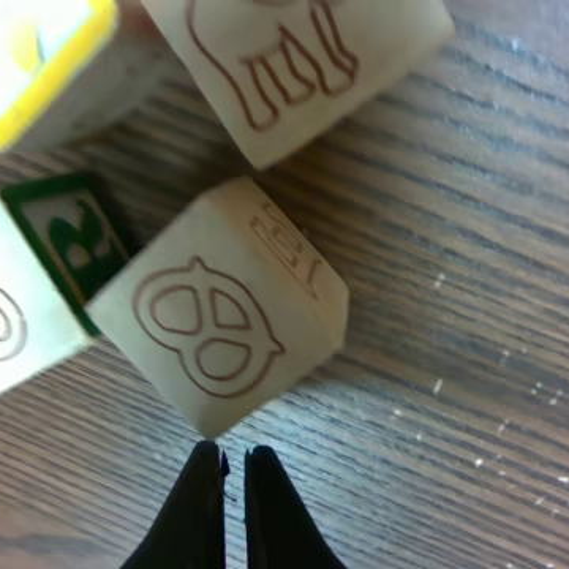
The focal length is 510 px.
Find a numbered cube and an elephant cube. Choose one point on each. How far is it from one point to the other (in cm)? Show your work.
Numbered cube: pixel (223, 308), depth ≈ 7.6 cm
Elephant cube: pixel (290, 60), depth ≈ 6.4 cm
Difference across the image ≈ 3.3 cm
Depth difference = 7.6 − 6.4 = 1.2 cm
Straight-line distance = √(difference across the image² + depth difference²) = √(3.3² + 1.2²) = 3.5 cm
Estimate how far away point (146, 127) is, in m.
0.101
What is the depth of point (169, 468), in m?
0.125
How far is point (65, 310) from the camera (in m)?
0.082
